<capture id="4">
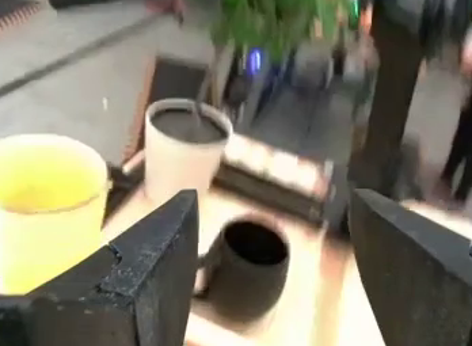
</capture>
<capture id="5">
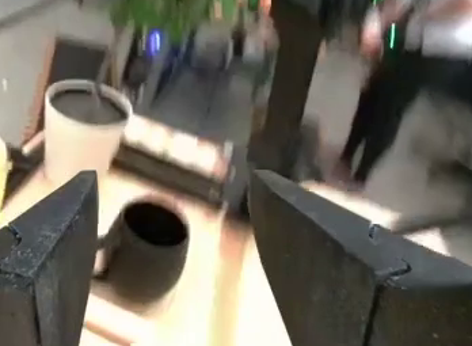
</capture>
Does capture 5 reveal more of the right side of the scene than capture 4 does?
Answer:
yes
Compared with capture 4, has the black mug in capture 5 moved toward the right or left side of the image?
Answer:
left
